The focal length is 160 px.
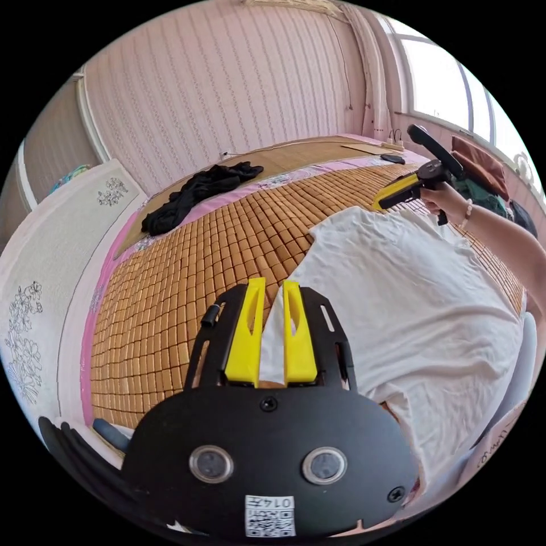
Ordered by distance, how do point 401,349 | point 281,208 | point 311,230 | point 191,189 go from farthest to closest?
point 191,189
point 281,208
point 311,230
point 401,349

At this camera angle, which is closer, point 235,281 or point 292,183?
point 235,281

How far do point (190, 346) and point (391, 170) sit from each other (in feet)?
3.630

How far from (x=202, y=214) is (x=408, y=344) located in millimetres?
800

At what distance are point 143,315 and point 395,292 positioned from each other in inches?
24.83

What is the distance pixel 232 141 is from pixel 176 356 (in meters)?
1.908

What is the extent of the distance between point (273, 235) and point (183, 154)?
169.3 centimetres

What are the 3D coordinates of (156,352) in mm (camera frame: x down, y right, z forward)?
(174, -282, 287)

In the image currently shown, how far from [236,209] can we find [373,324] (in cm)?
57.4

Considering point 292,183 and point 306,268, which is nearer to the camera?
point 306,268

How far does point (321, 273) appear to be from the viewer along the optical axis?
1.041ft

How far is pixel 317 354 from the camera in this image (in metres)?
0.069

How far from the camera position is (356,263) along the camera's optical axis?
316 millimetres

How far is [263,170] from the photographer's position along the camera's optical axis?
0.825 metres

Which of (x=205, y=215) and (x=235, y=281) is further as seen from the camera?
(x=205, y=215)

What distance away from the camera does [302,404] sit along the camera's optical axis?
0.148 ft

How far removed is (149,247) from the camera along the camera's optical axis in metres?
0.592

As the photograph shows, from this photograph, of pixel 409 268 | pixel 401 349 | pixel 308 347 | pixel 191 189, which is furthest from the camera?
pixel 191 189

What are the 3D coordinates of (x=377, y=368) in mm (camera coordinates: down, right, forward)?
(141, 158, 195)

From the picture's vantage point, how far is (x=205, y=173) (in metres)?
0.772

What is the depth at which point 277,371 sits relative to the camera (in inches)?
9.10

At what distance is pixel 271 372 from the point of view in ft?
0.761

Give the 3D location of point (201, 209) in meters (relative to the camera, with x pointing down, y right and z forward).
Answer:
(-0.329, -0.358, 0.669)
